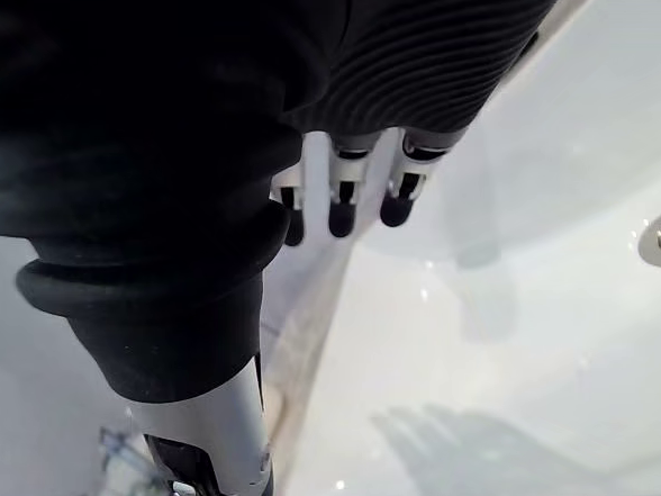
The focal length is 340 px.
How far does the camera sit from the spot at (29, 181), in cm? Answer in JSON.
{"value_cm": 5}

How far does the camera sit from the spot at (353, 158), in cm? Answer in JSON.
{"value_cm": 13}

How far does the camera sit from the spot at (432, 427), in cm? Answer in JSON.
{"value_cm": 23}

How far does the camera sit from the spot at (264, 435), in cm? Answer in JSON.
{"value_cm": 9}

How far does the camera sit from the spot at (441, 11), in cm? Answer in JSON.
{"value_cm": 6}

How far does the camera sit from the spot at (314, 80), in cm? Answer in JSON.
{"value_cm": 5}

